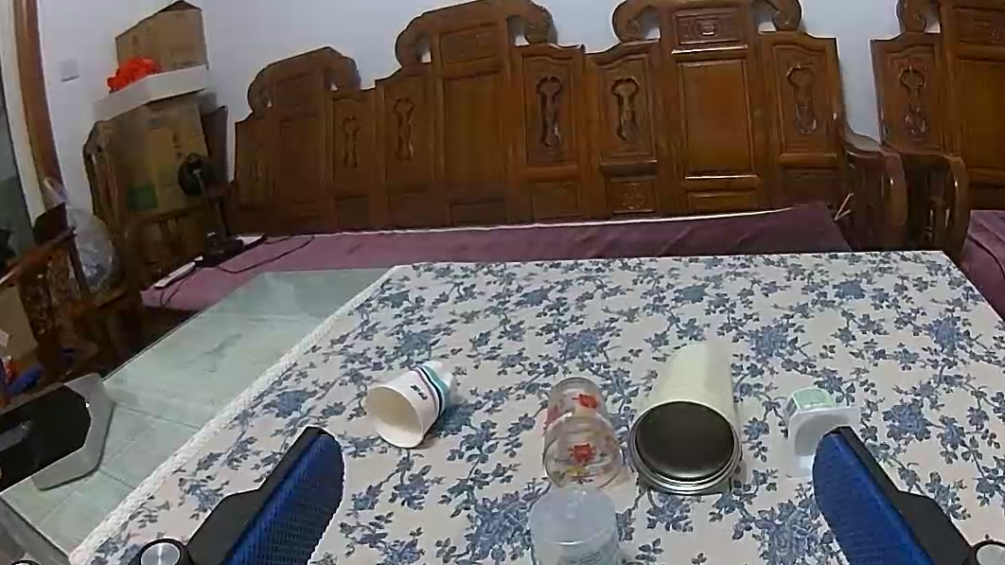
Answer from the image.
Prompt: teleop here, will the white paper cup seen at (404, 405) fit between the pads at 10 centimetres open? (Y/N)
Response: Y

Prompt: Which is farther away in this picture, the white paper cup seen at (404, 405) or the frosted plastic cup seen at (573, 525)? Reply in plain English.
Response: Out of the white paper cup seen at (404, 405) and the frosted plastic cup seen at (573, 525), the one further from the camera is the white paper cup.

